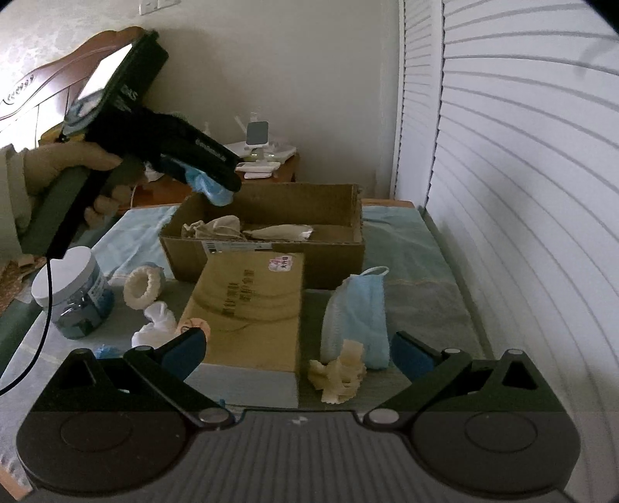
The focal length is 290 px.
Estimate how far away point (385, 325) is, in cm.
23.4
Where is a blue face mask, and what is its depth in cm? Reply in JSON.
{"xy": [355, 308], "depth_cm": 24.2}
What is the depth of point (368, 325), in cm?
23.1
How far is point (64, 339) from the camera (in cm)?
25.9
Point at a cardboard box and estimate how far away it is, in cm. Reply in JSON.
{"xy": [246, 294], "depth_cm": 22.6}
